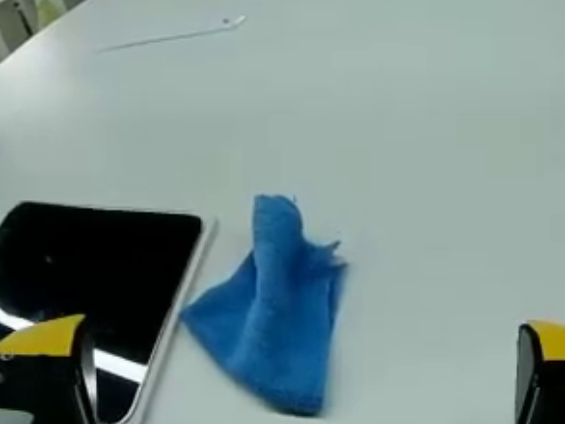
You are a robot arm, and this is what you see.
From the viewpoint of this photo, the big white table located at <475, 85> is 329mm away.
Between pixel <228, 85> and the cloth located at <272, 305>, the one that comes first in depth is the cloth located at <272, 305>.
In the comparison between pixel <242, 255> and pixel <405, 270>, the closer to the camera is pixel <405, 270>.
